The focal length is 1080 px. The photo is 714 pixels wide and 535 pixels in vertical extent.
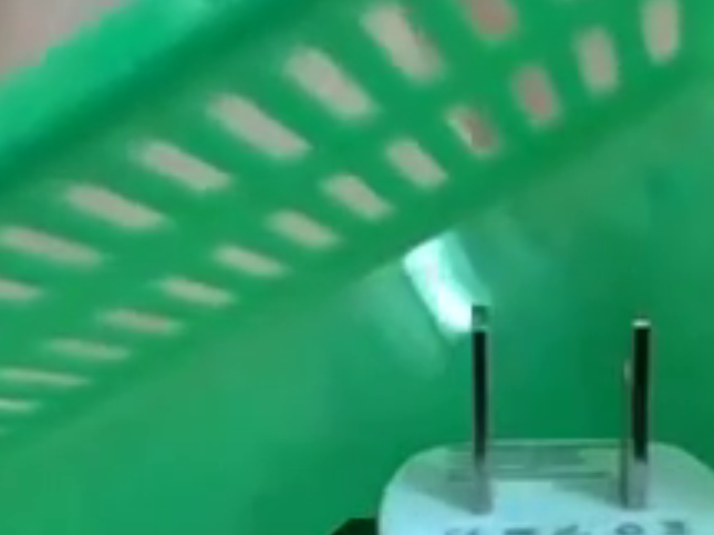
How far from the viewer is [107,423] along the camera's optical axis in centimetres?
15.4

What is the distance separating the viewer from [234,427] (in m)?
0.148

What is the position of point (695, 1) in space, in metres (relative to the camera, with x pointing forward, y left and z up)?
(0.119, -0.037, 0.029)

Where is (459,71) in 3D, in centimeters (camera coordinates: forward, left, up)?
(11.4, -1.1, 2.0)

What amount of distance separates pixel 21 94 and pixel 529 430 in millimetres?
73

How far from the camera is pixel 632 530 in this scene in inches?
3.32

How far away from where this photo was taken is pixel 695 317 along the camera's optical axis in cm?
12.9

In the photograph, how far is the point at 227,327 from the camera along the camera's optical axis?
150 mm

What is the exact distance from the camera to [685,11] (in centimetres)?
11.9

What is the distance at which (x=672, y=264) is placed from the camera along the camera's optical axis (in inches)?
5.17

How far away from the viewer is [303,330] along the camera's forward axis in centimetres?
14.7

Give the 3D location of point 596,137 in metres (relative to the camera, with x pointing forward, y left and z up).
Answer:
(0.136, -0.030, 0.016)

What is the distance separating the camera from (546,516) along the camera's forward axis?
0.288 feet
